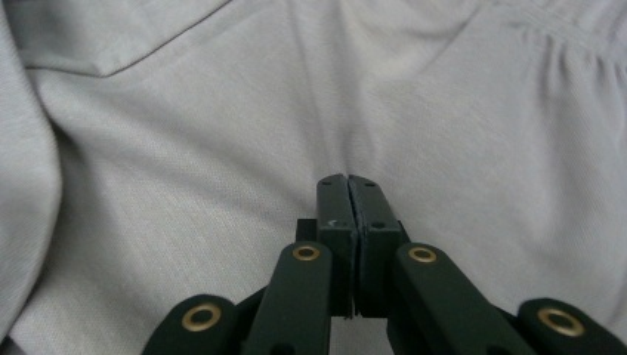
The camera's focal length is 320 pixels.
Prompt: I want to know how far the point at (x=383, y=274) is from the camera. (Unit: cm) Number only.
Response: 7.6

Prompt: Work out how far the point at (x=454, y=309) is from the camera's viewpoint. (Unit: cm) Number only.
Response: 5.5

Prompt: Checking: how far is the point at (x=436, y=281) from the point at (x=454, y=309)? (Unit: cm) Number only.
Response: 0.7

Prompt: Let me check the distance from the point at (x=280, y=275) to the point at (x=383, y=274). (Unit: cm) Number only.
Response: 2.7

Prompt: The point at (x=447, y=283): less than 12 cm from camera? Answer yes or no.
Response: Yes.

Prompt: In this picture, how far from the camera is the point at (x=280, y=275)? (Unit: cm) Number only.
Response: 6.4

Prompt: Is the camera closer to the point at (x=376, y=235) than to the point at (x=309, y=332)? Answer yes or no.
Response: No.

